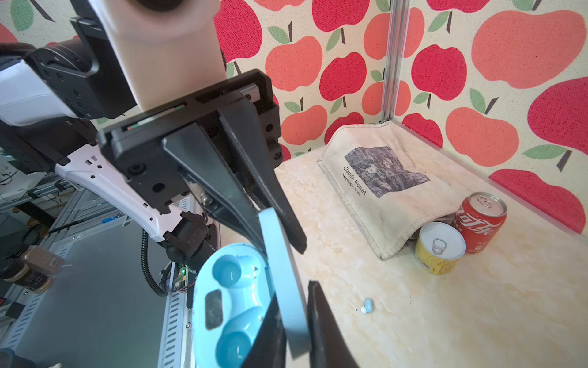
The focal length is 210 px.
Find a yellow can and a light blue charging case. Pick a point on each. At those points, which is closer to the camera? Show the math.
Yellow can: at (439, 251), depth ≈ 38.2 cm
Light blue charging case: at (223, 295), depth ≈ 9.4 cm
Compare the depths: 9.4 < 38.2
Closer: light blue charging case
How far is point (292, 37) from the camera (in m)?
0.596
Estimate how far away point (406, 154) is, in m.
0.660
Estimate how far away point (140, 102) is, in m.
0.114
